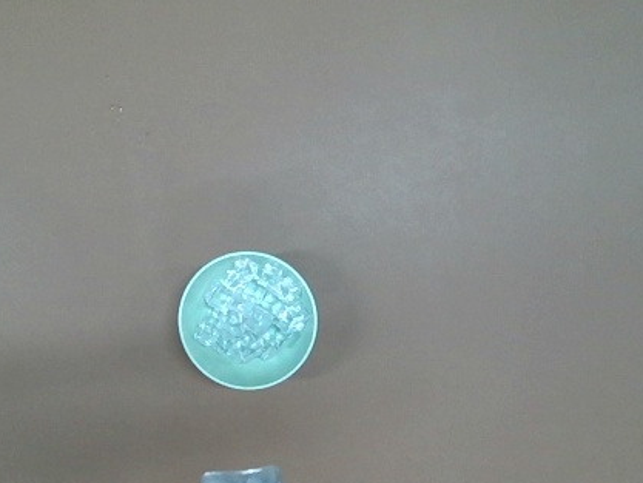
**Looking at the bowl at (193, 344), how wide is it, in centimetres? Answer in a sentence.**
The bowl at (193, 344) measures 13.7 centimetres across.

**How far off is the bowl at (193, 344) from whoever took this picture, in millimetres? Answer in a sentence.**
The estimated depth of the bowl at (193, 344) from the camera is 592 millimetres.

